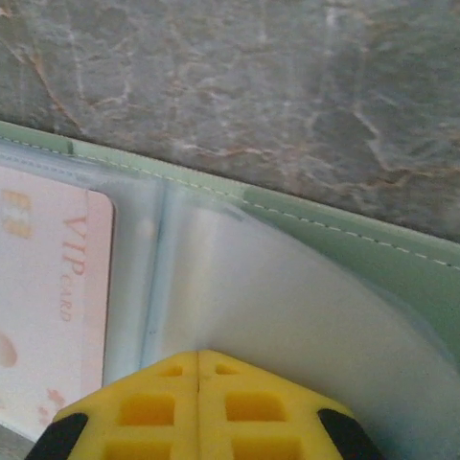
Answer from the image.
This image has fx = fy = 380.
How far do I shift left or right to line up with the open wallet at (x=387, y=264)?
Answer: right: 3.6 centimetres
